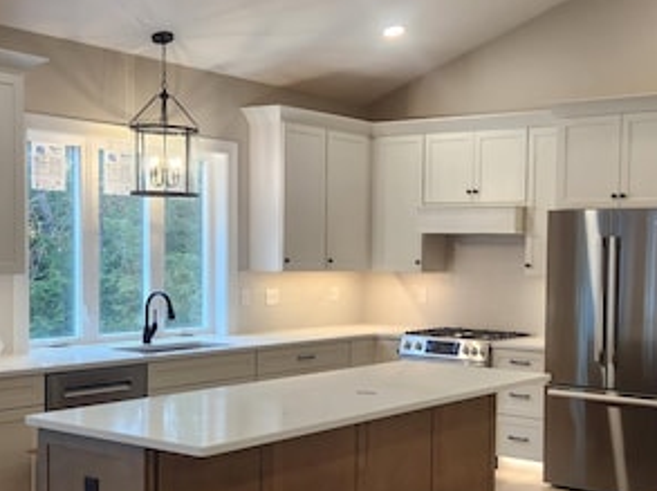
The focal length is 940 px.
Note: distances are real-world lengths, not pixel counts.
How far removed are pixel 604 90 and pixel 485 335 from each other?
1814mm

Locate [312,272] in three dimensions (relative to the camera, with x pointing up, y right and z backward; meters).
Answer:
(-0.19, -0.10, -6.78)

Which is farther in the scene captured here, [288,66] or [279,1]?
[288,66]

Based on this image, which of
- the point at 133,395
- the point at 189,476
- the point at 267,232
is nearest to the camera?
the point at 189,476

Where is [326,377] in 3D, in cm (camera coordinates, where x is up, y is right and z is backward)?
(-62, 0, -440)

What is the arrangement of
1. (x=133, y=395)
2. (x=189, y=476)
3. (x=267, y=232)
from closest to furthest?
(x=189, y=476)
(x=133, y=395)
(x=267, y=232)

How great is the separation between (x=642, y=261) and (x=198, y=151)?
115 inches

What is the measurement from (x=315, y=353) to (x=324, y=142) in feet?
4.91

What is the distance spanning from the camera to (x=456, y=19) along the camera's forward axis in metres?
6.25

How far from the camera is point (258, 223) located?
21.3ft

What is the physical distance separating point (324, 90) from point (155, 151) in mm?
1691

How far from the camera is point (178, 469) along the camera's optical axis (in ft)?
10.4

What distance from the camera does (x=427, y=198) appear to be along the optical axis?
669 centimetres

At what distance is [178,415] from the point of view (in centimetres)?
342

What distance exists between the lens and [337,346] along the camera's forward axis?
6.34 metres

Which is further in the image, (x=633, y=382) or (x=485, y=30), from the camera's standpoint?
(x=485, y=30)

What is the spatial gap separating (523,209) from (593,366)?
1.29 m

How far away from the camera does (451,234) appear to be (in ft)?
22.0

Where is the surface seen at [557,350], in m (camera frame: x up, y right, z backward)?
(-0.63, 1.37, -5.51)

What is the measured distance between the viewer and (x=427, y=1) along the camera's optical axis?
19.3 feet

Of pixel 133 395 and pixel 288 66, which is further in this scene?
pixel 288 66

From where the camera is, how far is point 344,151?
681 centimetres

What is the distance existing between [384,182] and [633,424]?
105 inches
